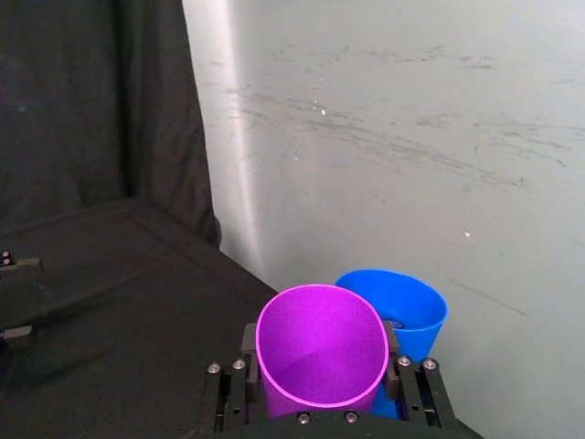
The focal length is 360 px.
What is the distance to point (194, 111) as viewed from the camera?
2.690 feet

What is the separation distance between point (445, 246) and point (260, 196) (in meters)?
0.539

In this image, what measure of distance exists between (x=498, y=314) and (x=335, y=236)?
1.148ft

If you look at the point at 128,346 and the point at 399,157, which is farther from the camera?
the point at 399,157

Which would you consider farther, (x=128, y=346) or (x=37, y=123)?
(x=37, y=123)

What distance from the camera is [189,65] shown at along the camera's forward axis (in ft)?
2.581

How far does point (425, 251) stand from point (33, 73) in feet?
2.478

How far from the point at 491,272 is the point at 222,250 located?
96.4 centimetres

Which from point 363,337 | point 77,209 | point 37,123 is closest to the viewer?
point 363,337

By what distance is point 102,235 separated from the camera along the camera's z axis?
2.135 feet

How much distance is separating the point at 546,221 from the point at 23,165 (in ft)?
2.844

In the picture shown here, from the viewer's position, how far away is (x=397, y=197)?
24.82 inches

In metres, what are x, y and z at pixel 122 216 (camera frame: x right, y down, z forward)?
(-0.342, -0.008, 0.722)

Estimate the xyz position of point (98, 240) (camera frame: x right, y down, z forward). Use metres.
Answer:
(-0.343, 0.037, 0.633)

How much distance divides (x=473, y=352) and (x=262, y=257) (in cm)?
64.3

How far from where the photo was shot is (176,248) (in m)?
0.608

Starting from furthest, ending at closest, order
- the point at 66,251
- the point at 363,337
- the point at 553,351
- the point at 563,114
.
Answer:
1. the point at 66,251
2. the point at 553,351
3. the point at 563,114
4. the point at 363,337

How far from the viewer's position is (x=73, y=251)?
1.975ft

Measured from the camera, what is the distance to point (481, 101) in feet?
1.559

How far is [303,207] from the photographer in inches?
33.49

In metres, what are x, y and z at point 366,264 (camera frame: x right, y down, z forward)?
(0.155, 0.093, 0.745)

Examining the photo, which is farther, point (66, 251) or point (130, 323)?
point (66, 251)

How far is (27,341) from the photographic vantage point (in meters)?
0.304
